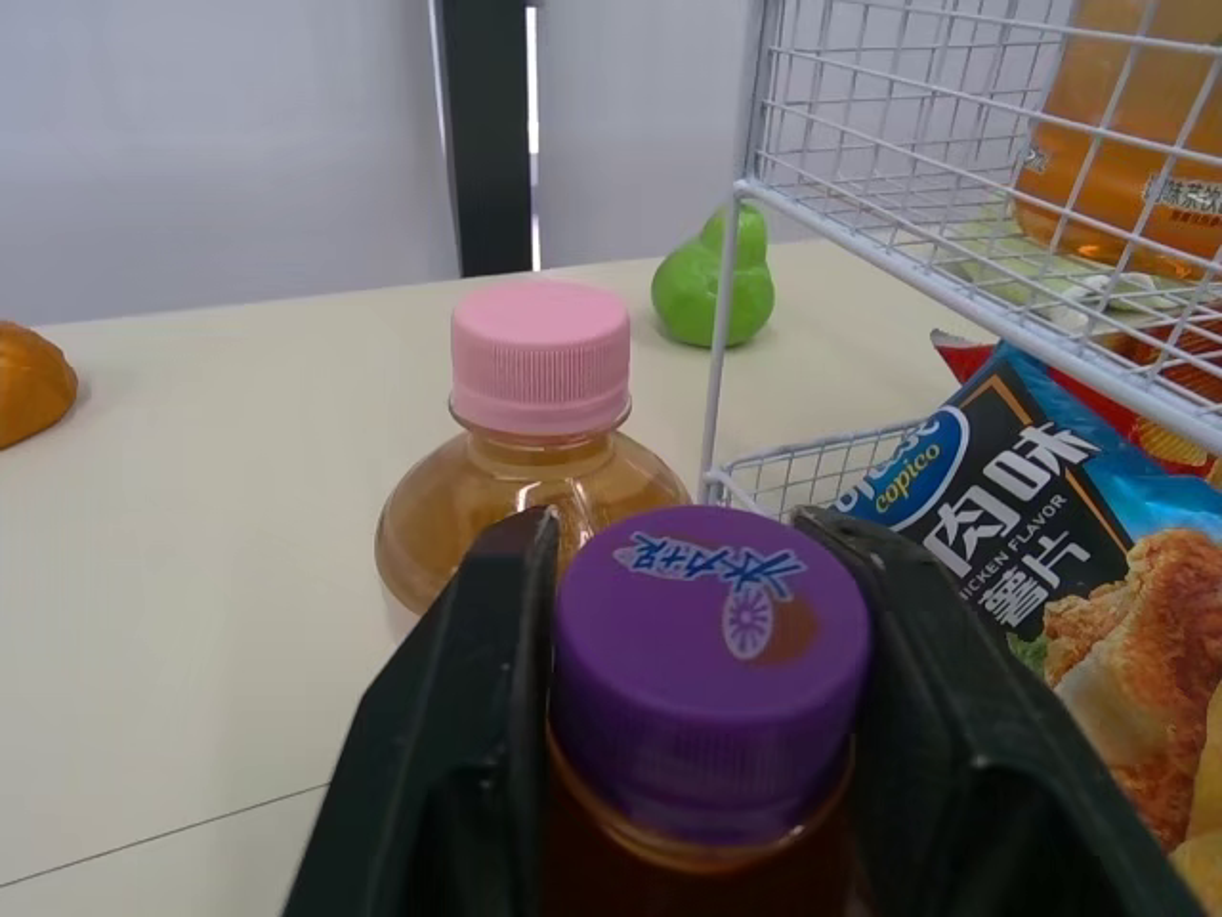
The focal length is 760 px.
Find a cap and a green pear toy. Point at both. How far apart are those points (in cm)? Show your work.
Cap: at (537, 344), depth ≈ 10.3 cm
Green pear toy: at (684, 281), depth ≈ 44.5 cm
Offset across the image ≈ 10.3 cm
Depth offset = 44.5 - 10.3 = 34.2 cm
Straight-line distance = √(offset across the image² + depth offset²) = √(10.3² + 34.2²) = 35.7 cm
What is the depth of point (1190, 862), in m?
0.14
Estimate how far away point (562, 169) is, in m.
0.71
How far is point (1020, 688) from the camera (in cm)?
6.1
